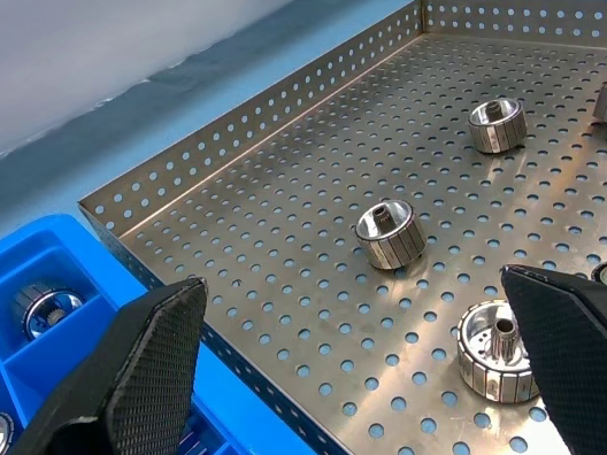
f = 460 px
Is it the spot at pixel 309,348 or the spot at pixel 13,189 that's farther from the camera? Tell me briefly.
It's the spot at pixel 13,189.
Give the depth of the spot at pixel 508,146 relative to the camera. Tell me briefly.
Maybe 11.7 inches.
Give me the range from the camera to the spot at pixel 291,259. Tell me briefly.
10.9 inches or so.
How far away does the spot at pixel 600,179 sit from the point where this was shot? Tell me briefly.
That's 10.4 inches.
